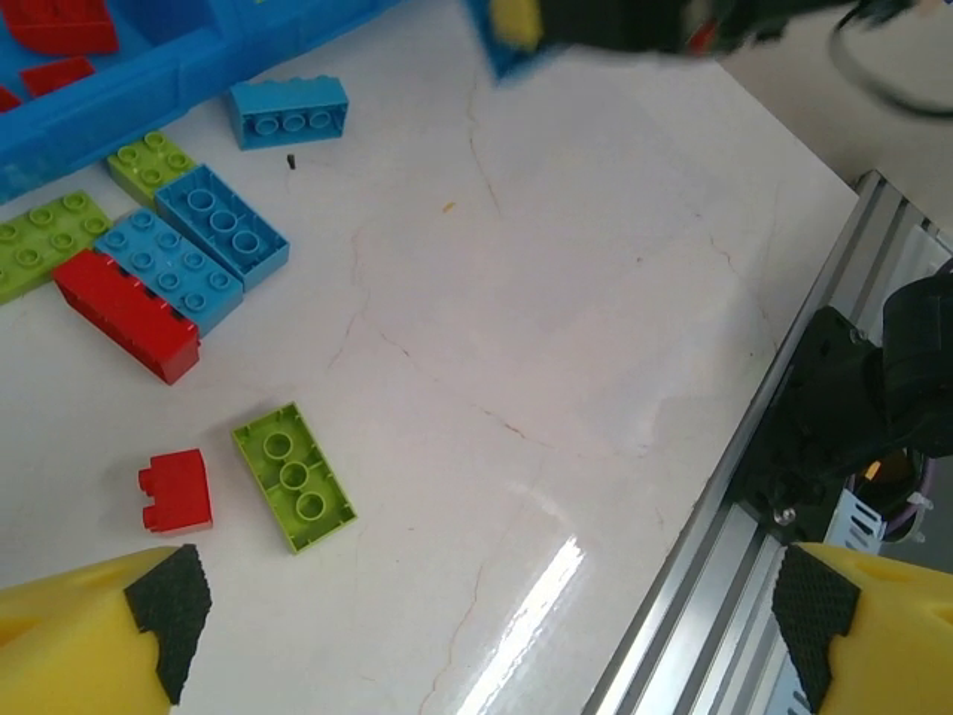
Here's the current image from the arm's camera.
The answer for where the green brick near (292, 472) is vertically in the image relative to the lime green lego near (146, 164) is down.
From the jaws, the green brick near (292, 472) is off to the left as seen in the photo.
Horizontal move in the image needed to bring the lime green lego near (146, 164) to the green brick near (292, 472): right.
